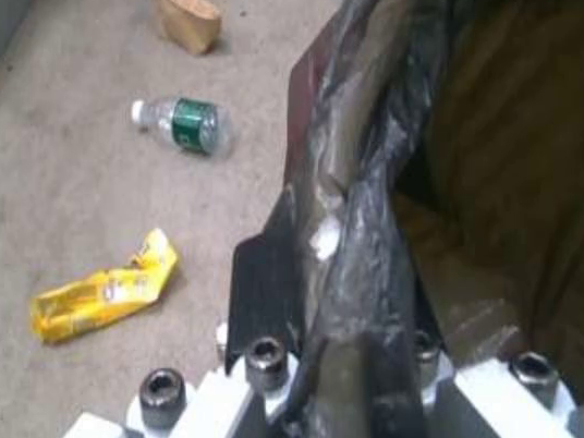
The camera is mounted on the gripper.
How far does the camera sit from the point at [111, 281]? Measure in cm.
about 66.7 cm
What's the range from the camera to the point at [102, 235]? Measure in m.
about 0.763 m
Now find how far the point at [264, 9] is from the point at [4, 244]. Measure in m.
about 0.613 m
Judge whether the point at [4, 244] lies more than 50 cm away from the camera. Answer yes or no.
yes
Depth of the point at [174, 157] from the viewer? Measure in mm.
about 854 mm
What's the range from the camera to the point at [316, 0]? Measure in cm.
about 111.1 cm
